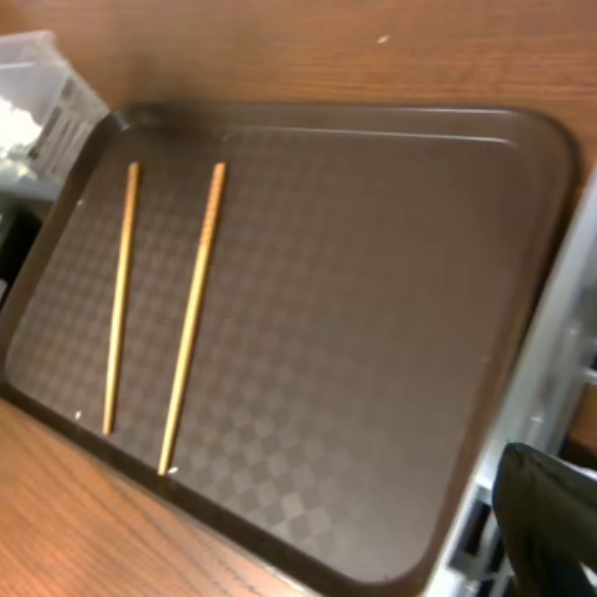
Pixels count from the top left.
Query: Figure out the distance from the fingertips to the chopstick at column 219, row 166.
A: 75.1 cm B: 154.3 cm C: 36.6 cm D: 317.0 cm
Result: C
